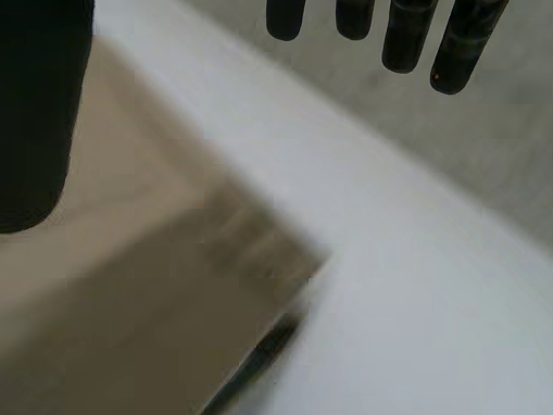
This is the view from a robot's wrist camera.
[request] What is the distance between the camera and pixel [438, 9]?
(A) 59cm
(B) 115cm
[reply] A
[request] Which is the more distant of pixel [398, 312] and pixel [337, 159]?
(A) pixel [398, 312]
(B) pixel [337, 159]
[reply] B
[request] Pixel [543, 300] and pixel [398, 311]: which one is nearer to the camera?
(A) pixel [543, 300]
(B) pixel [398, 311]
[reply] B
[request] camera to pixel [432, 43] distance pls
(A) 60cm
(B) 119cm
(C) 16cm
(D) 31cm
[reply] A
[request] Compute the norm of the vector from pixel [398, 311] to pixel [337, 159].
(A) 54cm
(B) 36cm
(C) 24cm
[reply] C
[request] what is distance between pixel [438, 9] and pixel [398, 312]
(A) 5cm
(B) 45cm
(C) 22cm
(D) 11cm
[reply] B
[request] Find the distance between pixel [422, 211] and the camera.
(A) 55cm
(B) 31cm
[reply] A
